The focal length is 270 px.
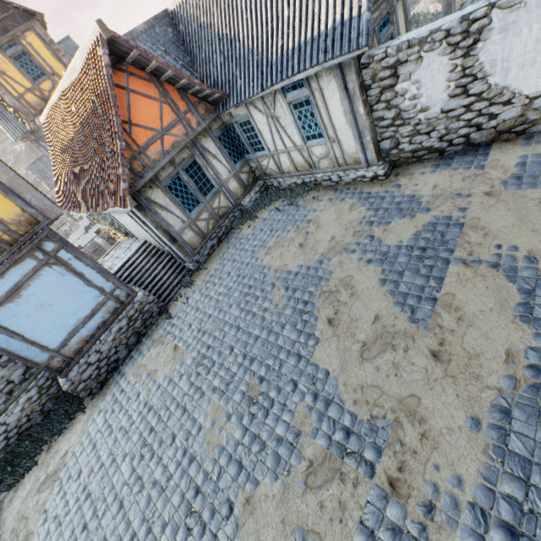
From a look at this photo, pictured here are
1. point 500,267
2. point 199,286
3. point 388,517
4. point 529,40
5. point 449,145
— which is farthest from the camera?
point 199,286

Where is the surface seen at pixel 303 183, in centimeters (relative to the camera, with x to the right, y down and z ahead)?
(122, -317, 989)

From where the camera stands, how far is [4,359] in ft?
25.8

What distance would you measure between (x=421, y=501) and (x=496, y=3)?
334 inches

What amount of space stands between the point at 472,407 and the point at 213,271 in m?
7.55

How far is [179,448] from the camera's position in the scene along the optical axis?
562 cm

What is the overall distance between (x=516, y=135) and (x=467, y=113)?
1357 millimetres

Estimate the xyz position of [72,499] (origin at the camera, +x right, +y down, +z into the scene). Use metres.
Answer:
(-4.48, 5.17, 6.11)

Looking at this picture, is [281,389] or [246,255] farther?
[246,255]

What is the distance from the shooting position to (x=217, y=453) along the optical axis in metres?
5.17

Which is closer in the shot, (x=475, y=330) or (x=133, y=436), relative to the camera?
(x=475, y=330)

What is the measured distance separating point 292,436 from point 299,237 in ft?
17.3

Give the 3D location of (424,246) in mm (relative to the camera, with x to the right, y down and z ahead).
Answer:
(3357, -524, 5887)

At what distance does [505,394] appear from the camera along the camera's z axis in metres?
3.74

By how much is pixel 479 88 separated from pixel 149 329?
36.0 ft

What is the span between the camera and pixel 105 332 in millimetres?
8172

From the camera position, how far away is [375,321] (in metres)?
5.33

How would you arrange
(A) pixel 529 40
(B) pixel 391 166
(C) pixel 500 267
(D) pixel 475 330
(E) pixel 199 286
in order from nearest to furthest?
(D) pixel 475 330 → (C) pixel 500 267 → (A) pixel 529 40 → (B) pixel 391 166 → (E) pixel 199 286

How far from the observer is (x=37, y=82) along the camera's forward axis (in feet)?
48.5

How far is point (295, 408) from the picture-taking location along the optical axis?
5.00 metres

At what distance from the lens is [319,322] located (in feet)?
19.5

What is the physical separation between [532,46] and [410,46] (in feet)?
7.39

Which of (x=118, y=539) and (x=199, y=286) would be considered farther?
(x=199, y=286)
